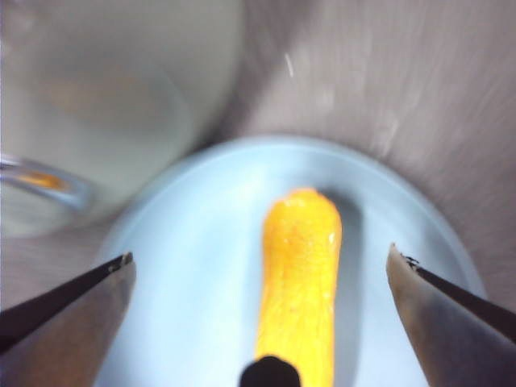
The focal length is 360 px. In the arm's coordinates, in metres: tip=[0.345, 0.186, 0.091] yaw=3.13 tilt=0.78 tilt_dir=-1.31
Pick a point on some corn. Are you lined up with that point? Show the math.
Corn: pixel (299, 274)
Where the gripper would land if lowered straight down: (282, 276)
Gap right in the image ≈ 0.008 m
Gap up in the image ≈ 0.001 m
Image right, in the arm's axes = (cos(yaw), sin(yaw)) = (cos(3.13), sin(3.13)) = (-1.000, 0.012)
Image up, in the arm's axes = (-sin(yaw), cos(yaw)) = (-0.012, -1.000)
Move = gap right × image right + gap up × image up = 0.008 × (-1.000, 0.012) + 0.001 × (-0.012, -1.000) = (-0.008, -0.001) m
New position = tip + move = (0.345, 0.186) + (-0.008, -0.001) = (0.337, 0.185) m
Length of the move = √((-0.008)² + (-0.001)²) = 0.008 m
Lined up (within 0.02 m)? 0.008 < 0.02, so yes
